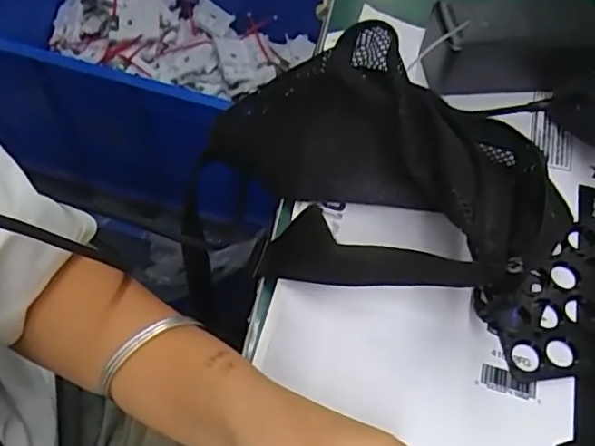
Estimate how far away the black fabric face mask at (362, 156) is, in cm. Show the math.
Edge pixels: (196, 163), (545, 202)
Actual size ≈ 22.5 cm
Size in pixels = sqrt((545 - 196)^2 + (202 - 163)^2) = 351 px
Focal length ≈ 590 px
Depth = focal length * actual size / size in pixels = 590 * 22.5 / 351 = 37.8 cm
